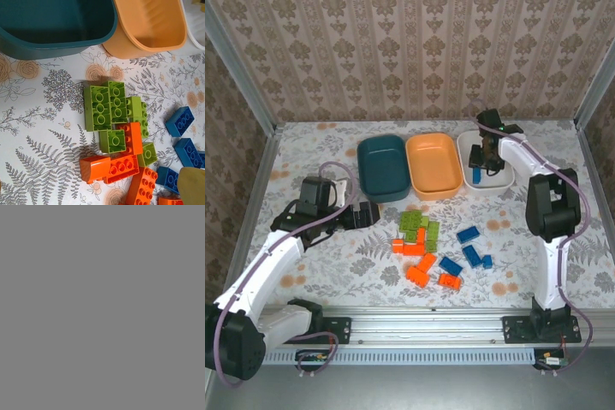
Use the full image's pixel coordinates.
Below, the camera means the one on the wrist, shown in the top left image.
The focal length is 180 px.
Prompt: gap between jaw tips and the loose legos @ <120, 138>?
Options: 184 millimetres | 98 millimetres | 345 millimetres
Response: 184 millimetres

